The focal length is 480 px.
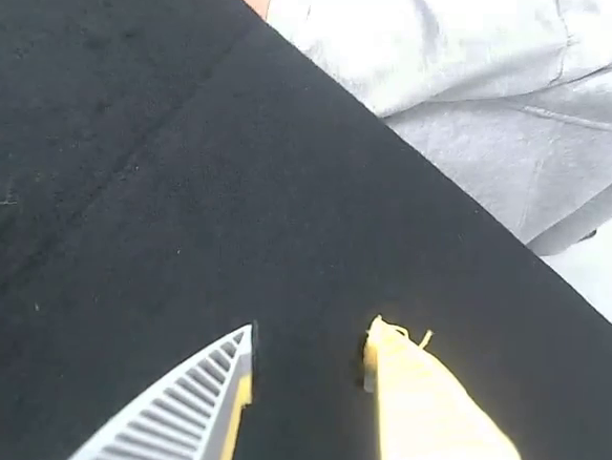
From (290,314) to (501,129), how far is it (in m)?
0.228

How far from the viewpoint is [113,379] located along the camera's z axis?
0.201 m

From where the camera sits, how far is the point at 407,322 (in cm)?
28.5

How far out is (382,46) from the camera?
13.60 inches

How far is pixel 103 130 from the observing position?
8.94 inches

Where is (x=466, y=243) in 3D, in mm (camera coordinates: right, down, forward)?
(110, 9, 333)

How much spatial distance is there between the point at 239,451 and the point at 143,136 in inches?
6.21

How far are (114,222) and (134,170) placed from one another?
0.028 meters

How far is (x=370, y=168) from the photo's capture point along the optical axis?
305 mm

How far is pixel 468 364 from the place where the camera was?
0.312 m

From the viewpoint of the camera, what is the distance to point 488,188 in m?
0.389

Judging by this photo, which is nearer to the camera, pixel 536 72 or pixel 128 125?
pixel 128 125

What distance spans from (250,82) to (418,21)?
14.2 cm

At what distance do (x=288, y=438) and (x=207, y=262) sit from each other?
9.4 centimetres

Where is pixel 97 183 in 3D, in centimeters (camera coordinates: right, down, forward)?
(-9.7, -2.2, 21.9)

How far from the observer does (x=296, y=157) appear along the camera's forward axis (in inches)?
10.88

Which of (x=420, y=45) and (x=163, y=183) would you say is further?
(x=420, y=45)

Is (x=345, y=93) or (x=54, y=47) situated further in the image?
(x=345, y=93)

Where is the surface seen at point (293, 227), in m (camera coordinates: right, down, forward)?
(-0.006, -0.001, 0.238)

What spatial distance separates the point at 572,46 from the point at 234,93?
0.233 meters

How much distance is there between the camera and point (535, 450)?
0.315 metres
